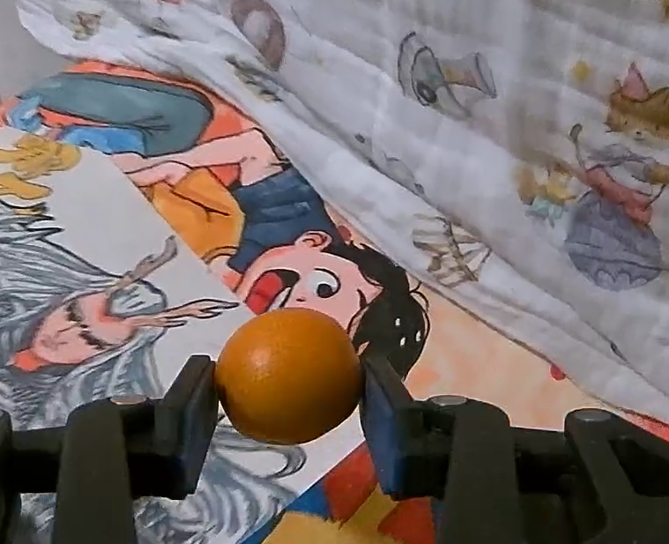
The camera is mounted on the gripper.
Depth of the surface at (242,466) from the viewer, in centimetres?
The camera is 20.8 cm from the surface at (242,466).

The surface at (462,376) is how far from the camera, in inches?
That's 9.6 in.

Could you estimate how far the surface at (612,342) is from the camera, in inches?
Roughly 9.2 in from the viewpoint.

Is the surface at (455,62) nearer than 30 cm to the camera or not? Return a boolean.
True

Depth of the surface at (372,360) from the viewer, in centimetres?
The depth is 14.0 cm.

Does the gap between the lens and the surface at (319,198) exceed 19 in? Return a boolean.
False

